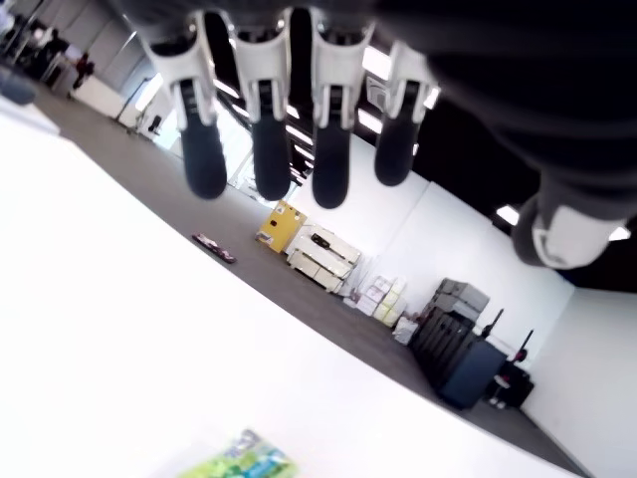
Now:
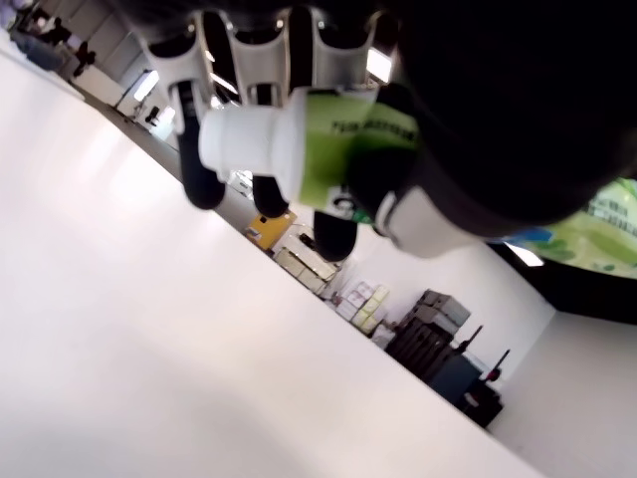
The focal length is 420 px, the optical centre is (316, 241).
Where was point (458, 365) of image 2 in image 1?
[483, 351]
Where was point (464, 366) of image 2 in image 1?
[489, 351]
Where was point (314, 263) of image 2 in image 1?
[328, 262]
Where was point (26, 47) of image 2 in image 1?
out of view
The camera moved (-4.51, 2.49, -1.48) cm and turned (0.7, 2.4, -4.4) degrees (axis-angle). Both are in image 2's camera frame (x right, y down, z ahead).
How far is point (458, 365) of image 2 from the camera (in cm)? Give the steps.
In image 1: (483, 351)
Lens distortion: too large to triangulate
Depth by eye ≈ 401.0 cm
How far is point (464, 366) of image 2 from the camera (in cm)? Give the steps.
In image 1: (489, 351)
Lens distortion: too large to triangulate
Depth by eye ≈ 400.9 cm
